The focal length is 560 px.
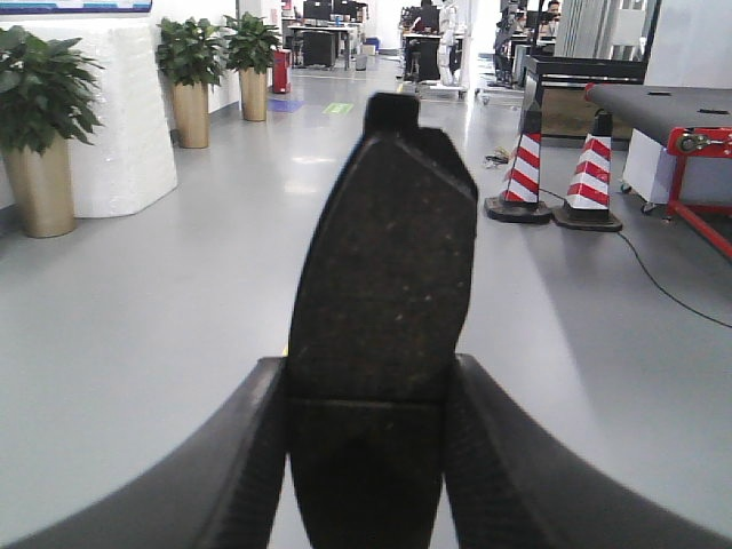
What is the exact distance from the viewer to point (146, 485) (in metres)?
0.078

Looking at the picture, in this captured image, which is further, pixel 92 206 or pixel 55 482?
pixel 92 206

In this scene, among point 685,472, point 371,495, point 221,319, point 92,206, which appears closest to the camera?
point 371,495

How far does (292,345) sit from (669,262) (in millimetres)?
3228

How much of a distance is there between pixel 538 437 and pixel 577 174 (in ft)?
11.745

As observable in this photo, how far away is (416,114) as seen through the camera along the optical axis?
115 mm

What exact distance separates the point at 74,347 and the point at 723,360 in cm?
235.0

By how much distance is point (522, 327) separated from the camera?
2.275m

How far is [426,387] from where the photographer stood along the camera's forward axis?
11.6 cm

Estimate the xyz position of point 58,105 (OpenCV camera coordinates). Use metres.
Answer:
(-1.410, -0.698, 2.634)

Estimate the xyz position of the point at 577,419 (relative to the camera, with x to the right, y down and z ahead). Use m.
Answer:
(0.660, 0.506, 1.768)

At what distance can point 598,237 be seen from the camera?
3.233 m

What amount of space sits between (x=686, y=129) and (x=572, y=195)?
1.391m

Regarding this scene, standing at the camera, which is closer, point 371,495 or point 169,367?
point 371,495

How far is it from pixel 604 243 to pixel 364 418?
3.326 meters

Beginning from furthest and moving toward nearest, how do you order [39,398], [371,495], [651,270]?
[651,270]
[39,398]
[371,495]

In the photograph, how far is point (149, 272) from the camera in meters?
2.588

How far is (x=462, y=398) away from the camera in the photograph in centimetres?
10.7

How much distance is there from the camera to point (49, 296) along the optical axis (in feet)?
7.726

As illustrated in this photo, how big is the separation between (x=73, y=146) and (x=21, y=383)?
1.622 meters

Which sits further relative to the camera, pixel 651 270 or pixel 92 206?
pixel 92 206

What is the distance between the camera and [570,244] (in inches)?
123.14

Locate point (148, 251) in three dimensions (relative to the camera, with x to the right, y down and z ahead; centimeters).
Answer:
(-107.3, -2.8, 281.9)
